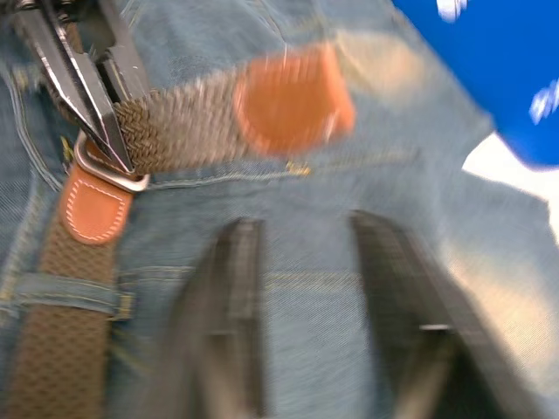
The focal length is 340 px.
Operator: Is it pixel <177, 127> or the buckle at pixel <104, 175> that's farther from the camera? Reply in plain English.
Robot: The buckle at pixel <104, 175> is deeper.
Operator: Judge whether pixel <294, 58> lies more than 7 cm away from the camera. (yes/no)
Robot: Yes.
Operator: How far off is pixel <48, 48> from whoever took this picture? Roughly is fine. Reply in plain English.
Robot: The depth is 13 cm.
Operator: Give an estimate of the distance between the buckle at pixel <104, 175> and pixel <207, 92>. Roughly is fine. Reply in plain English.
Robot: Straight line: 8 cm.
Operator: How far is it from pixel <48, 48> over to pixel <177, 127>? Roughly is fine. Reply in plain English.
Robot: That's roughly 5 cm.
Operator: Need depth of pixel <140, 176> from the camera. Roughly is fine. Reply in plain English.
Robot: Pixel <140, 176> sits about 19 cm away.
Operator: From where this photo was taken, how far away is pixel <72, 39>? Roughly is fine. Reply in plain English.
Robot: Close to 14 cm.
